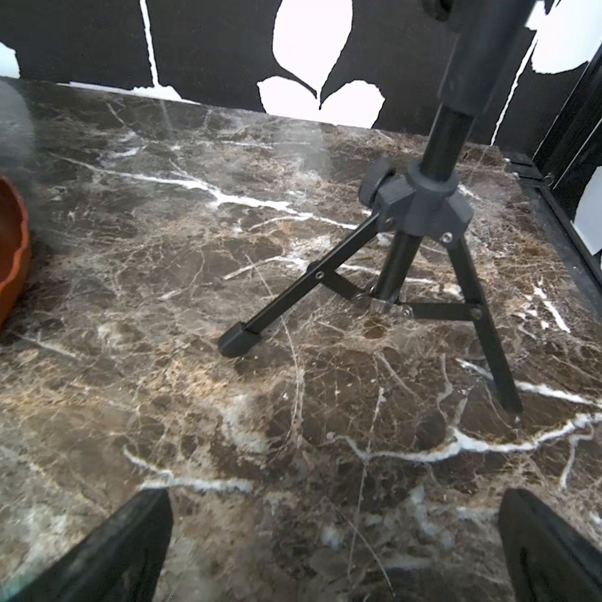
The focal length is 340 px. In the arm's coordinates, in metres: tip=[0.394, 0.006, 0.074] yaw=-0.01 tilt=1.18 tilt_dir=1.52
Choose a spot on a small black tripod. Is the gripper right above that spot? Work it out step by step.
Small black tripod: at (416, 203)
Spot straight below the gripper: (315, 542)
Offset right in the picture ≈ 0.032 m
Offset up in the picture ≈ 0.103 m
Picture right, in the arm's axes = (cos(yaw), sin(yaw)) = (cos(-0.01), sin(-0.01)) = (1.000, -0.010)
Picture up, in the arm's axes = (-sin(yaw), cos(yaw)) = (0.010, 1.000)
Move = offset right · picture right + offset up · picture up = 0.032 · (1.000, -0.010) + 0.103 · (0.010, 1.000) = (0.033, 0.103) m
New position = tip + move = (0.394, 0.006) + (0.033, 0.103) = (0.427, 0.109) m
Length of the move = √(0.033² + 0.103²) = 0.108 m
Lined up (within 0.02 m)? 0.108 ≥ 0.02, so no
